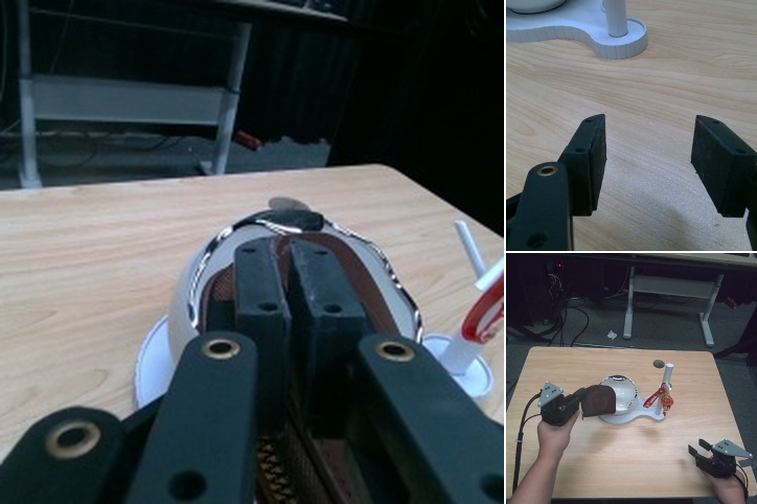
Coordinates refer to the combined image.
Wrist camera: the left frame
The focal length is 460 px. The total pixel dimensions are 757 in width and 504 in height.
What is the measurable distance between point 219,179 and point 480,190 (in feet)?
3.12

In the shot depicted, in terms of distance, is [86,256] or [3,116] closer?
[86,256]

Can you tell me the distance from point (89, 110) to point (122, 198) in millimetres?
1297

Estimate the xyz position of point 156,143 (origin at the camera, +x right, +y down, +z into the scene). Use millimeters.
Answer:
(-464, -523, 2192)

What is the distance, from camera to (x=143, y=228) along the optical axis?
423 millimetres

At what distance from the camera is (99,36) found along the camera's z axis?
4.984 ft

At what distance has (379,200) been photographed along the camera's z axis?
1.946ft

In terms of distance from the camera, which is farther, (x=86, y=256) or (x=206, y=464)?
(x=86, y=256)

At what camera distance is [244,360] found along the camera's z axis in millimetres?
69

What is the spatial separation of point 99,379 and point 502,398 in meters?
0.29

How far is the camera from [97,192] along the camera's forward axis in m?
0.45

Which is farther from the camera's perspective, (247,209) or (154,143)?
(154,143)

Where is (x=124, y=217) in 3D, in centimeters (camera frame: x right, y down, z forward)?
(-12.1, -3.3, 43.1)

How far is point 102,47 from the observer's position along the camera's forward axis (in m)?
1.54

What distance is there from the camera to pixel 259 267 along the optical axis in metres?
0.10

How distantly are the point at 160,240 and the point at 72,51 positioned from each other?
4.530 feet

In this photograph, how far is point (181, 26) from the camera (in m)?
1.62
